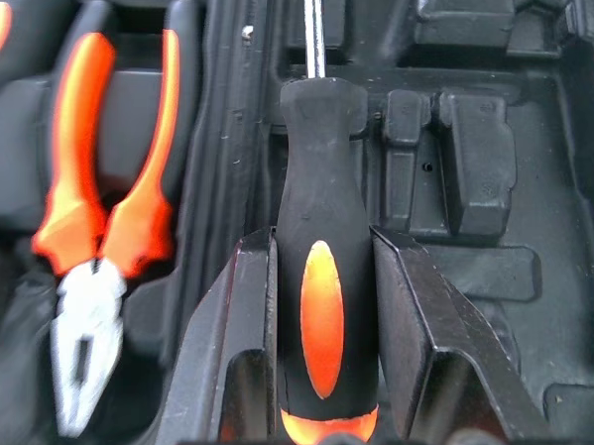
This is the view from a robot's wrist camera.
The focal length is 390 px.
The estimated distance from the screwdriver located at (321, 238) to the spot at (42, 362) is 9.9 cm.
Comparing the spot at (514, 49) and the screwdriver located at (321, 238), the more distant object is the spot at (514, 49).
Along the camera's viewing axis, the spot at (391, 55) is 15.3 cm out.
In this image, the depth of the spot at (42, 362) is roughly 11.6 cm.
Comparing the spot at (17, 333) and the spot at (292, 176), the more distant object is the spot at (17, 333).
